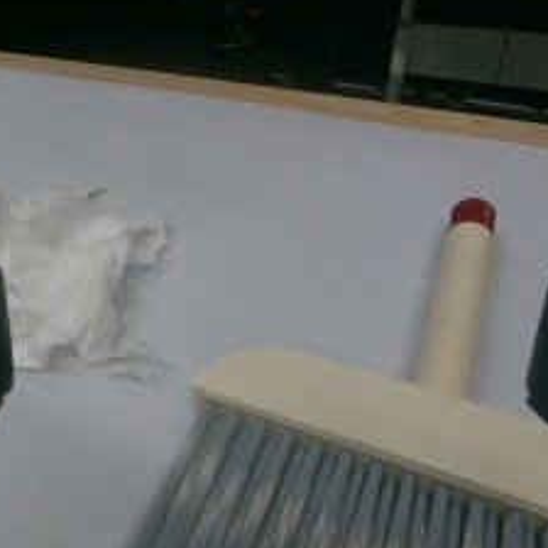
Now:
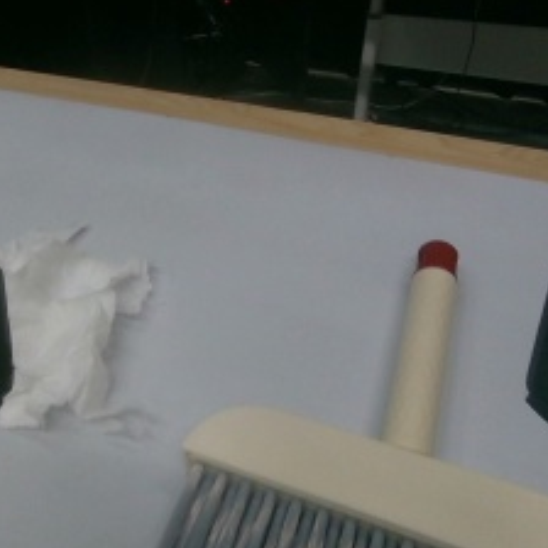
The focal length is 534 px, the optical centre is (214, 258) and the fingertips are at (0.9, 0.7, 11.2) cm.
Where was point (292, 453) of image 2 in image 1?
[312, 393]
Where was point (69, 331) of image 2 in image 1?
[78, 275]
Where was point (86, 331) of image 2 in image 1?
[96, 273]
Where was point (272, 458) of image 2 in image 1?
[289, 397]
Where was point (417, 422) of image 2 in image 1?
[452, 367]
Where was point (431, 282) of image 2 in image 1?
[467, 235]
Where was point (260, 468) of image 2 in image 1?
[276, 406]
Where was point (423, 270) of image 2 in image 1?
[458, 225]
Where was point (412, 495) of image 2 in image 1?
[447, 437]
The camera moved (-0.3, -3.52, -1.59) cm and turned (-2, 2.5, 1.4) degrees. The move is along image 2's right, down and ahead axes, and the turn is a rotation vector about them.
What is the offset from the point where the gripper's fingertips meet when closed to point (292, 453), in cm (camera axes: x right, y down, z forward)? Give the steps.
Same point in image 1: (312, 393)
Lens distortion: small
Corrected for the turn = (312, 393) rotated by (2, -2.5, -1.4) degrees = (290, 370)
Disparity in y = 370 − 453 = -83 px
Pixels from centre = 370 − 258 = 112 px
Depth = (focal length × move down − pixels from centre × move ahead) ÷ disparity = (534 × (-3.52) − 112 × (-1.59)) ÷ (-83) = (-1879.68 − (-178.08)) ÷ (-83) = -1701.6 ÷ (-83) = 20.5 cm
Right of the camera = (x − centre x) × depth ÷ focal length = (292 − 214) × 20.5 ÷ 534 = 3.0 cm
Down from the camera = (y − centre y) × depth ÷ focal length = (453 − 258) × 20.5 ÷ 534 = 7.5 cm
From the fingertips = (right, down, depth) − fingertips = (3.0, 7.5, 20.5) − (0.9, 0.7, 11.2) = (2.1, 6.8, 9.3) cm
Between the fingers? no
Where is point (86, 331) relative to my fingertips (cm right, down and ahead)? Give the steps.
Same point in image 1: (96, 273)
Lens distortion: small
Corrected for the turn = (96, 273) rotated by (2, -2.5, -1.4) degrees = (72, 258)
Disparity in y = 258 − 331 = -73 px
Pixels from centre = 258 − 258 = 0 px
Depth = (focal length × move down − pixels from centre × move ahead) ÷ disparity = (534 × (-3.52) − 0 × (-1.59)) ÷ (-73) = (-1879.68 − 0) ÷ (-73) = -1879.68 ÷ (-73) = 25.7 cm
Right of the camera = (x − centre x) × depth ÷ focal length = (86 − 214) × 25.7 ÷ 534 = -6.2 cm
Down from the camera = (y − centre y) × depth ÷ focal length = (331 − 258) × 25.7 ÷ 534 = 3.5 cm
From the fingertips = (right, down, depth) − fingertips = (-6.2, 3.5, 25.7) − (0.9, 0.7, 11.2) = (-7.1, 2.8, 14.5) cm
Between the fingers? no
